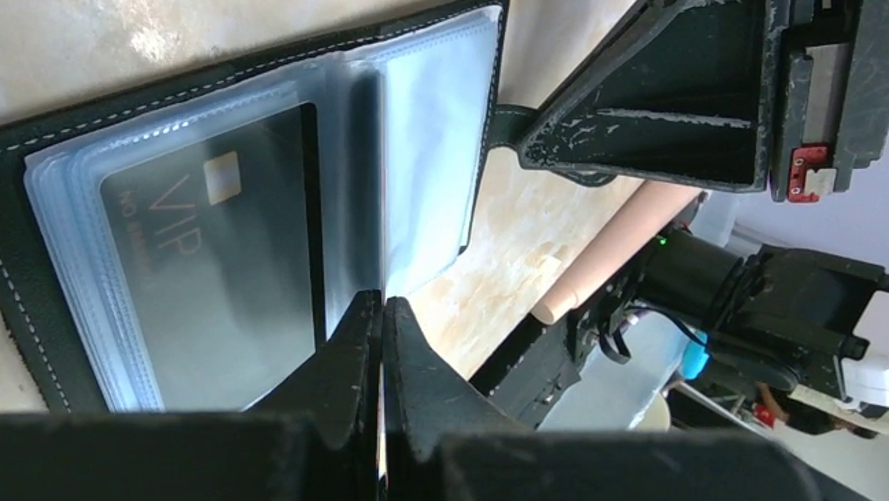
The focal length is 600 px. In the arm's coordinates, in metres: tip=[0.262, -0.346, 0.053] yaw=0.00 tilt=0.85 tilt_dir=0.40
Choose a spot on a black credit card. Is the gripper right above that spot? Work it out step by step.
Black credit card: at (214, 220)
Where the gripper would land: (297, 260)
Offset right in the picture ~ -0.024 m
Offset up in the picture ~ 0.024 m
Picture right, in the arm's axes = (cos(yaw), sin(yaw)) = (cos(0.00), sin(0.00)) = (1.000, 0.000)
Picture up, in the arm's axes = (-sin(yaw), cos(yaw)) = (0.000, 1.000)
Move = offset right * picture right + offset up * picture up = -0.024 * (1.000, 0.000) + 0.024 * (0.000, 1.000) = (-0.024, 0.024) m
Target = tip + move = (0.262, -0.346) + (-0.024, 0.024) = (0.238, -0.322) m
Distance to move = sqrt((-0.024)**2 + 0.024**2) = 0.034 m
Lined up (within 0.02 m)? 0.034 >= 0.02, so no
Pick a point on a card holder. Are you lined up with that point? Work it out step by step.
Card holder: at (299, 151)
Where the gripper would land: (297, 260)
Offset right in the picture ~ 0.003 m
Offset up in the picture ~ 0.033 m
Picture right, in the arm's axes = (cos(yaw), sin(yaw)) = (cos(0.00), sin(0.00)) = (1.000, 0.000)
Picture up, in the arm's axes = (-sin(yaw), cos(yaw)) = (0.000, 1.000)
Move = offset right * picture right + offset up * picture up = 0.003 * (1.000, 0.000) + 0.033 * (0.000, 1.000) = (0.003, 0.033) m
Target = tip + move = (0.262, -0.346) + (0.003, 0.033) = (0.265, -0.313) m
Distance to move = sqrt(0.003**2 + 0.033**2) = 0.033 m
Lined up (within 0.02 m)? 0.033 >= 0.02, so no
